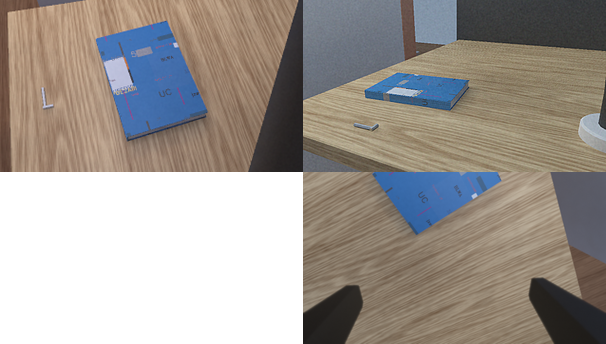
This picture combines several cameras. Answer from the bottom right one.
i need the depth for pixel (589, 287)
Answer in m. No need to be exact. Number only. 1.52
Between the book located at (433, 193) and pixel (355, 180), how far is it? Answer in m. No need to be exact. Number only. 0.14
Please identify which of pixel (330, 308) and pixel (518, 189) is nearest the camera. pixel (330, 308)
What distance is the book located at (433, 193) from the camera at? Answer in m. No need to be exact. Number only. 0.34
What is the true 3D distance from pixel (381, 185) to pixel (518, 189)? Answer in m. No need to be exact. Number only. 0.25
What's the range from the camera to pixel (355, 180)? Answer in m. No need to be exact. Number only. 0.34
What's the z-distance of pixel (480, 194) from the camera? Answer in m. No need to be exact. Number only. 0.37
